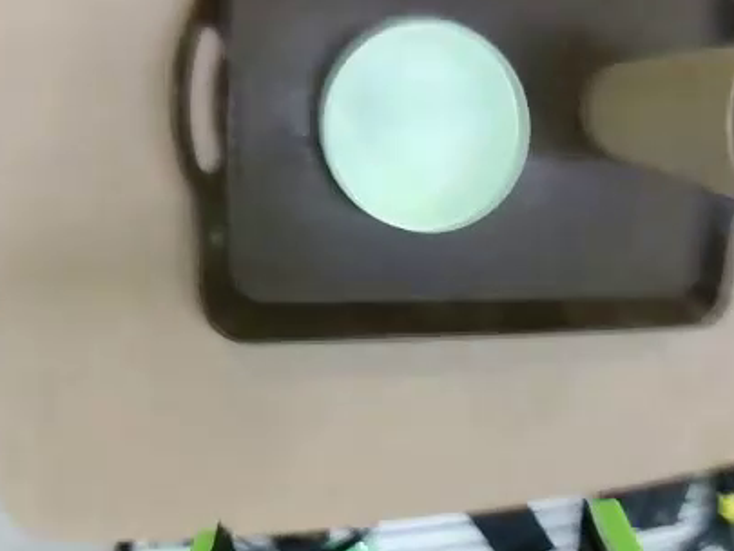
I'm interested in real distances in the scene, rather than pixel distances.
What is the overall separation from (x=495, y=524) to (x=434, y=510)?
0.218 meters

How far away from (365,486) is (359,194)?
0.767ft

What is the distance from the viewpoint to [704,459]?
2.003ft

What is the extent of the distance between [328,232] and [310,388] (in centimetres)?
11.1

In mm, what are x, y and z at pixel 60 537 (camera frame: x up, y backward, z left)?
(-192, -423, 227)

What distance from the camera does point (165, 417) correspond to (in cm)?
42.5

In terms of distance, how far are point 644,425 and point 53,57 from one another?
56.5cm

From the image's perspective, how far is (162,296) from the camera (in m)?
0.401

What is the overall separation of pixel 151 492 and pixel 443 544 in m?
0.381

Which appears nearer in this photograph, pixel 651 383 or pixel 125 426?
pixel 125 426

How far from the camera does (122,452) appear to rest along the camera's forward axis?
1.382 feet

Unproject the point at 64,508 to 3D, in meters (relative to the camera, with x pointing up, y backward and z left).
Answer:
(-0.166, -0.418, 0.218)

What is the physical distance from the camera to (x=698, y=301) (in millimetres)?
515

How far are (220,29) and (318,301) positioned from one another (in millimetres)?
184

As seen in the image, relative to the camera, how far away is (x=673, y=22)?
1.509 ft

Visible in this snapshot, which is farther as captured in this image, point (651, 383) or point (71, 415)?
point (651, 383)

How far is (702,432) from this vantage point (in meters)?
0.600

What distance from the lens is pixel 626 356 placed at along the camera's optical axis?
1.765 ft

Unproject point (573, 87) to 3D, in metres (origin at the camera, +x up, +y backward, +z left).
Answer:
(0.137, -0.450, -0.150)

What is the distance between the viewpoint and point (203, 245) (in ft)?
1.312
